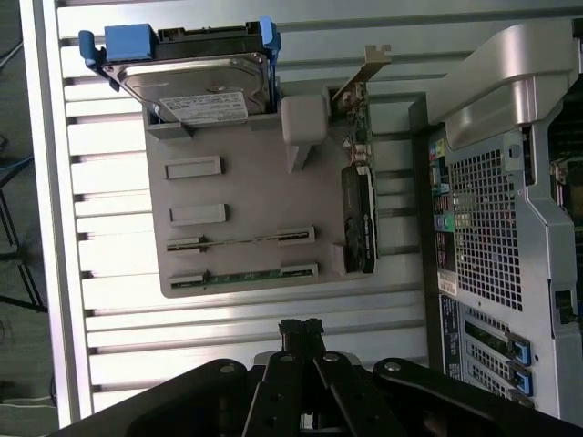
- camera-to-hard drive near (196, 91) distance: 10 in.
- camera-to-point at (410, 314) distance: 15 in.
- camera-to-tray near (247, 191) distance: 14 in.
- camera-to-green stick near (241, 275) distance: 14 in.
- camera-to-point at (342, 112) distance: 13 in.
